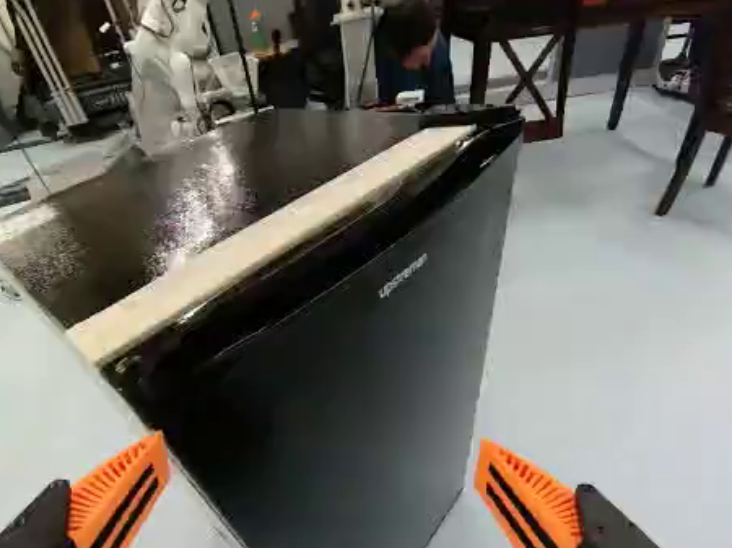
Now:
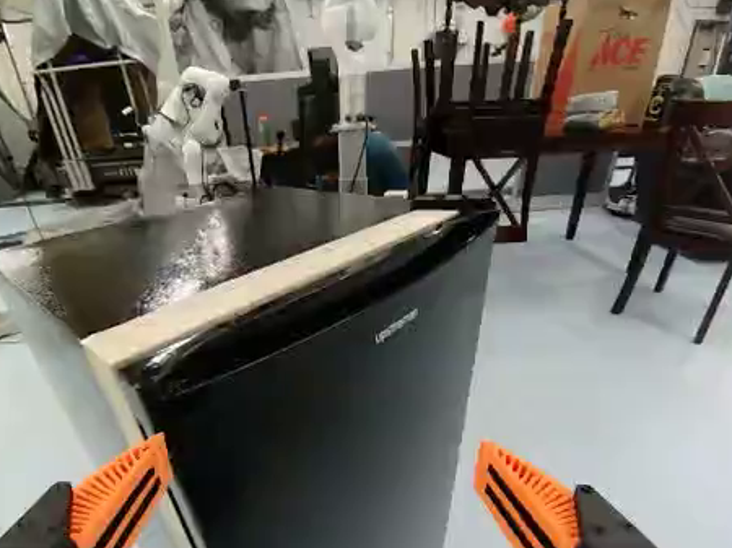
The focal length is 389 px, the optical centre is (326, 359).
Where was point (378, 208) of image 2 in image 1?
[386, 127]
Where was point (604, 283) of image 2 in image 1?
[649, 179]
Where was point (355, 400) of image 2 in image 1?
[364, 356]
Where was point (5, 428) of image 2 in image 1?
[45, 380]
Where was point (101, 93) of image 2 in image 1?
[79, 8]
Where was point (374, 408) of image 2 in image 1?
[386, 360]
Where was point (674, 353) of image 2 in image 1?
[723, 257]
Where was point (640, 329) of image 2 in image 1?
[686, 231]
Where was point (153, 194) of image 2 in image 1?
[147, 122]
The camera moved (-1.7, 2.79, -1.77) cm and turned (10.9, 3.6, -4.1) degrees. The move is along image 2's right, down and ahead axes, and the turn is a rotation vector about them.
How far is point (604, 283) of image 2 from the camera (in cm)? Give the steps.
In image 1: (649, 179)
Lens distortion: small
Without the rotation = (649, 179) rotated by (-10.9, -3.6, 4.1) degrees = (601, 288)
Disparity in y = 288 − 283 = 5 px, too small to triangulate
Depth by eye ≈ 222.3 cm
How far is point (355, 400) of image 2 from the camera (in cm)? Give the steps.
In image 1: (364, 356)
Lens distortion: small
Without the rotation = (364, 356) rotated by (-10.9, -3.6, 4.1) degrees = (337, 433)
Disparity in y = 433 − 400 = 33 px
Pixels from centre = 433 − 359 = 74 px
Depth = (focal length × move down − pixels from centre × move ahead) / disparity = (389 × 2.79 − 74 × (-1.77)) / 33 = (1085.31 − (-130.98)) / 33 = 1216.29 / 33 = 36.9 cm
